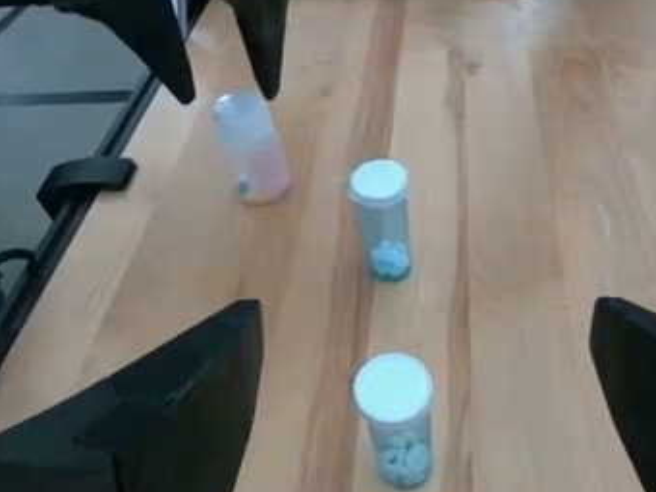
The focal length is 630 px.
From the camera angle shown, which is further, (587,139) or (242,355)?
(587,139)

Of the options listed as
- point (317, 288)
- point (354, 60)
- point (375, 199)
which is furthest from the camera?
point (354, 60)

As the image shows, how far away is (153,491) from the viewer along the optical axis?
0.222 ft

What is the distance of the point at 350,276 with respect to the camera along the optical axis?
0.325 meters

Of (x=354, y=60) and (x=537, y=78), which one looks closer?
(x=537, y=78)

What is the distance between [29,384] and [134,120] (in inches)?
8.39

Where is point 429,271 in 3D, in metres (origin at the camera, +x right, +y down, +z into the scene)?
(0.052, 0.013, 0.319)

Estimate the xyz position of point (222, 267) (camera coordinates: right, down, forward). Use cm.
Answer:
(-5.6, 1.1, 34.3)

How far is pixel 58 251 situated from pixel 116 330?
0.258 ft

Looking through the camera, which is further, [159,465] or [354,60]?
[354,60]

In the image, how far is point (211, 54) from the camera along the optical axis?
505 millimetres

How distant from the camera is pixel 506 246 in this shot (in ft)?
1.056

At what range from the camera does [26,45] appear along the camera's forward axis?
254.7cm

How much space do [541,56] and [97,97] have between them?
2019mm

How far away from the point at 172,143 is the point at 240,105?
0.109m

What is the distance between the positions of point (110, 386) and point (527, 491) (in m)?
0.209

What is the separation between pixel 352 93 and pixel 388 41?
0.072 m

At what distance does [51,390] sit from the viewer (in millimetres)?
307

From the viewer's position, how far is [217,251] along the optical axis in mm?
352

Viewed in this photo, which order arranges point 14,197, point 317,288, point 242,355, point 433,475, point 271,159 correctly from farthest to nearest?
point 14,197 → point 271,159 → point 317,288 → point 433,475 → point 242,355

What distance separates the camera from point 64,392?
305mm

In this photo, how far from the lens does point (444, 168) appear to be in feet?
1.212

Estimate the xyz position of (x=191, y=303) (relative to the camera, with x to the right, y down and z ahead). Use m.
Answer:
(-0.070, 0.030, 0.330)
